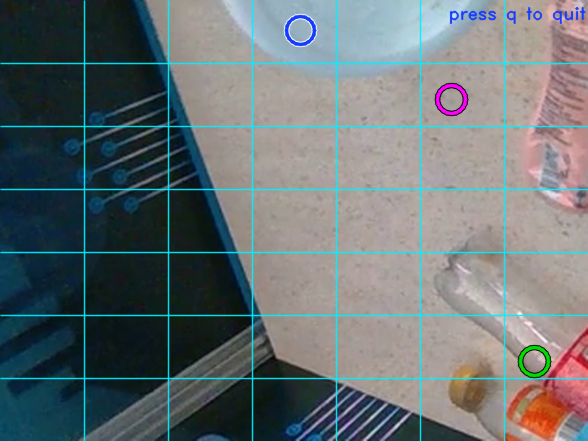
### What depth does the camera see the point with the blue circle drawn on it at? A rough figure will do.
3 inches

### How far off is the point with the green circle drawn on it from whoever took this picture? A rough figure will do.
21 inches

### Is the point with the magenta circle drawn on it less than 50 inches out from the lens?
yes

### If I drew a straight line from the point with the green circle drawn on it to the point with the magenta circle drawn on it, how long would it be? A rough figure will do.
8 inches

